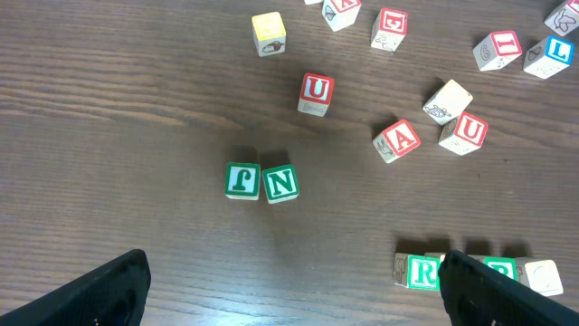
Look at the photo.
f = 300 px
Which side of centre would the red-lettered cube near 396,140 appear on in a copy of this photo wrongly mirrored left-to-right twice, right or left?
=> right
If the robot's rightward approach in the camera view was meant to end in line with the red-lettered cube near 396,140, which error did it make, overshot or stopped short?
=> stopped short
